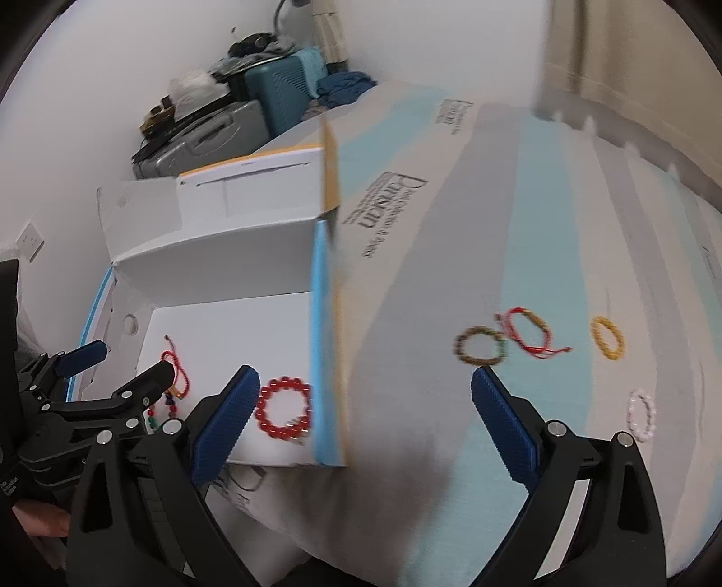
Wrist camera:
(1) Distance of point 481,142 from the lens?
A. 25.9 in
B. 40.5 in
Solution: A
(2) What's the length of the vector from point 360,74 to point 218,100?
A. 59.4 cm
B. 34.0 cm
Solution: A
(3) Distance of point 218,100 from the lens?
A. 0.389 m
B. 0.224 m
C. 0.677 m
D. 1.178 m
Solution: C
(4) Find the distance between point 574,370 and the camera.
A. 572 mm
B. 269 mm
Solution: B
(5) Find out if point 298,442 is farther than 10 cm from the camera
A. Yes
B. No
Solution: A
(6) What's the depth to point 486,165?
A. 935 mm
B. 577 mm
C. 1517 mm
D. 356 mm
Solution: B
